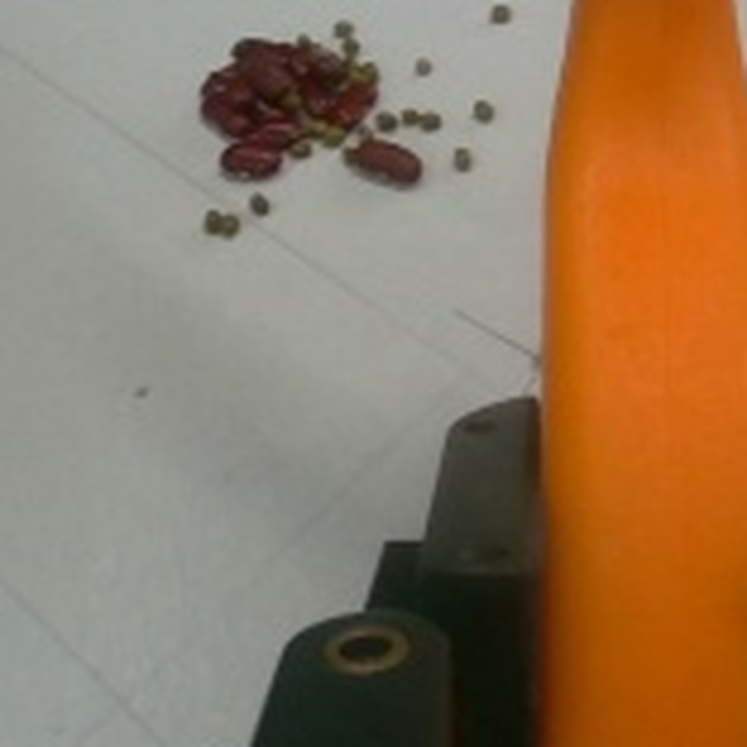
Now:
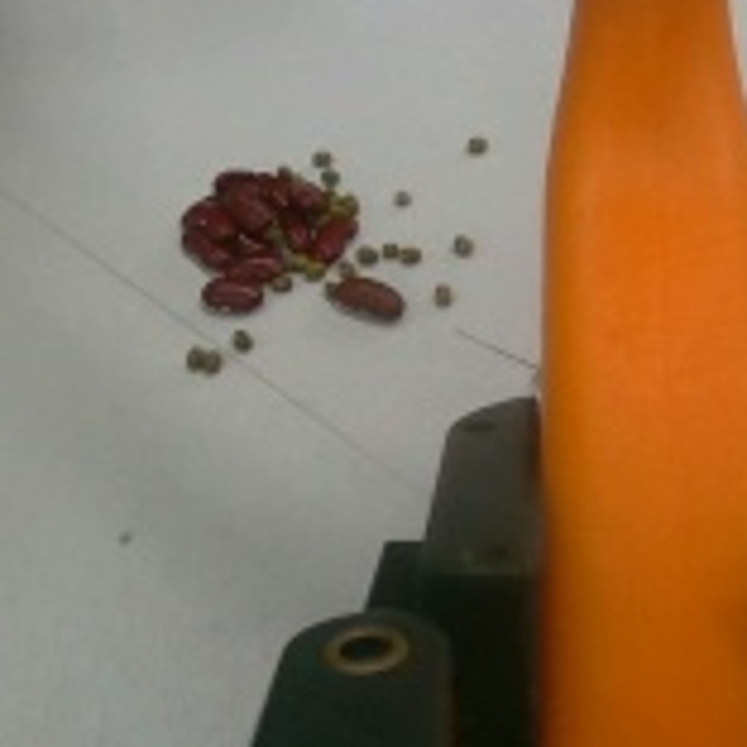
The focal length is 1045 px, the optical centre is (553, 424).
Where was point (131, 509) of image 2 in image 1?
[149, 366]
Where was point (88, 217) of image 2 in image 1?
[109, 89]
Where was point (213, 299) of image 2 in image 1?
[231, 164]
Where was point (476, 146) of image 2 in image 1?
[500, 14]
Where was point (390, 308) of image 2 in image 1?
[409, 172]
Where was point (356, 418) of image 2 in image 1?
[374, 279]
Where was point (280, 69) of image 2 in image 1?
out of view
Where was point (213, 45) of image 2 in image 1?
out of view
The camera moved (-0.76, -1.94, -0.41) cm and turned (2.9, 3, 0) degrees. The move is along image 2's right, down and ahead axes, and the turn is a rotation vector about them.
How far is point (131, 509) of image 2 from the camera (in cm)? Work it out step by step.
Same point in image 1: (149, 366)
Lens distortion: small
With the camera's turn undone = (149, 366) rotated by (-2.9, -3, 0) degrees = (85, 418)
Disparity in y = 418 - 509 = -91 px
Pixels from centre = 418 - 424 = -6 px
Depth = (focal length · move down - pixels from centre · move ahead) / disparity = (1045 · (-1.94) - (-6) · (-0.41)) / (-91) = (-2027.3 - 2.46) / (-91) = -2029.76 / (-91) = 22.3 cm
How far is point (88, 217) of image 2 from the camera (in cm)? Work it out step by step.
Same point in image 1: (109, 89)
Lens distortion: small
With the camera's turn undone = (109, 89) rotated by (-2.9, -3, 0) degrees = (50, 139)
Disparity in y = 139 - 217 = -78 px
Pixels from centre = 139 - 424 = -285 px
Depth = (focal length · move down - pixels from centre · move ahead) / disparity = (1045 · (-1.94) - (-285) · (-0.41)) / (-78) = (-2027.3 - 116.85) / (-78) = -2144.15 / (-78) = 27.5 cm
